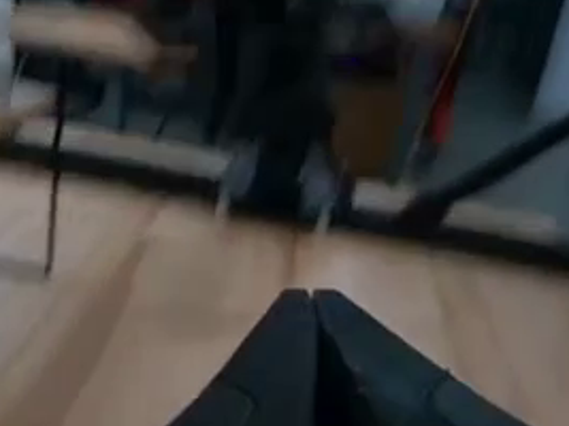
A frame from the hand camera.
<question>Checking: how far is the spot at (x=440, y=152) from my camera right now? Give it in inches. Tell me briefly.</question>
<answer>Looking through the camera, the spot at (x=440, y=152) is about 193.0 inches away.</answer>
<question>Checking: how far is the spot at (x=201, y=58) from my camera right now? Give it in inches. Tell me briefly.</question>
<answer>Looking through the camera, the spot at (x=201, y=58) is about 16.9 inches away.</answer>
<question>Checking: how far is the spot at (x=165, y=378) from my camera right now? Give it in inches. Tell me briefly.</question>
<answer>Looking through the camera, the spot at (x=165, y=378) is about 17.5 inches away.</answer>
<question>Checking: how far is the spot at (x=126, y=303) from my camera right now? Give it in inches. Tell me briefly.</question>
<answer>Looking through the camera, the spot at (x=126, y=303) is about 20.6 inches away.</answer>
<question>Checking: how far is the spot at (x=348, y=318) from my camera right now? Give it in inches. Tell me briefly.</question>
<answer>Looking through the camera, the spot at (x=348, y=318) is about 3.7 inches away.</answer>
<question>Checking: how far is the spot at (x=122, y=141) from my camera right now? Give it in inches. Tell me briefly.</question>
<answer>Looking through the camera, the spot at (x=122, y=141) is about 35.3 inches away.</answer>
